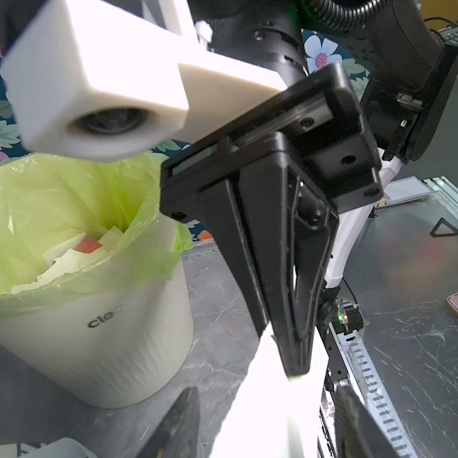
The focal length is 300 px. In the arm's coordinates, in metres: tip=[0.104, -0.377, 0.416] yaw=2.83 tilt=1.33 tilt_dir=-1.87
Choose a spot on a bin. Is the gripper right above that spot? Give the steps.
Bin: pixel (58, 324)
Going straight down, the gripper lands at: (273, 415)
Error right in the image: about -0.218 m
Error up in the image: about 0.130 m
Image right, in the arm's axes = (cos(yaw), sin(yaw)) = (cos(2.83), sin(2.83)) = (-0.952, 0.307)
Image up, in the arm's axes = (-sin(yaw), cos(yaw)) = (-0.307, -0.952)
Move = error right * image right + error up * image up = -0.218 * (-0.952, 0.307) + 0.130 * (-0.307, -0.952) = (0.168, -0.191) m
Target = tip + move = (0.104, -0.377) + (0.168, -0.191) = (0.272, -0.568) m
Distance to move = sqrt(0.168^2 + (-0.191)^2) = 0.254 m
Lined up (within 0.02 m)? 0.254 >= 0.02, so no
